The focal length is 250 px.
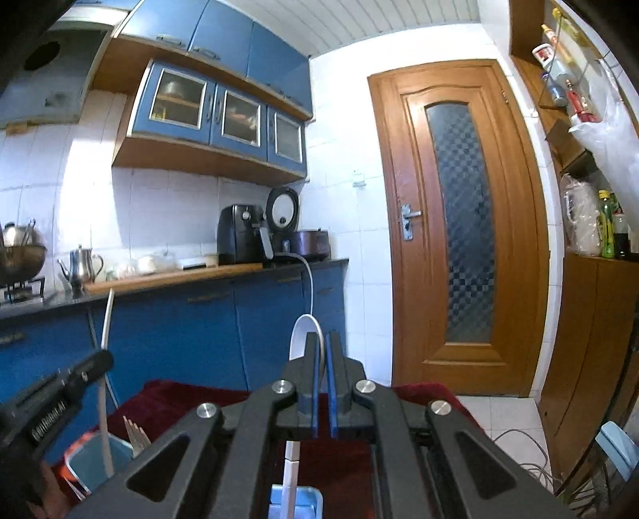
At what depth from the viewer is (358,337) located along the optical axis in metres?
1.43

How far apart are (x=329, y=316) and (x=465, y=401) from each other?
2.992 feet

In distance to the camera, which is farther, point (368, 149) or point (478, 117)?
point (368, 149)

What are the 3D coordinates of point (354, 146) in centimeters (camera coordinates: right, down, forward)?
(20.0, -77.3, 129.2)

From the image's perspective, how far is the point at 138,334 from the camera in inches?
19.16

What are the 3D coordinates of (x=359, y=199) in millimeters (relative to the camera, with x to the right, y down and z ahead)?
(221, -437, 1326)

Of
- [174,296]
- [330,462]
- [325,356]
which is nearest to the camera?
[325,356]

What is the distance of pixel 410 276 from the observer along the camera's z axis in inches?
47.44

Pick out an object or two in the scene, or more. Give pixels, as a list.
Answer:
- fork (135, 432)
- white spoon (300, 333)
- light blue bin (90, 458)

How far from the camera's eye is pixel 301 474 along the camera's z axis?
0.21m

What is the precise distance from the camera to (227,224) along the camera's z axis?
1.05m

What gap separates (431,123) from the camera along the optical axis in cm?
102.2

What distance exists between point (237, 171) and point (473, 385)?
5.744ft

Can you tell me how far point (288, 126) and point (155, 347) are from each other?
1.37 meters

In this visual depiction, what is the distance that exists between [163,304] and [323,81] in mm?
1697

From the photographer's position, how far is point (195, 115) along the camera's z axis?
2.532 ft

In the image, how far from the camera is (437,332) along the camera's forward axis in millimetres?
1154

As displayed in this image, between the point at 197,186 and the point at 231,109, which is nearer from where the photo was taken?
the point at 231,109
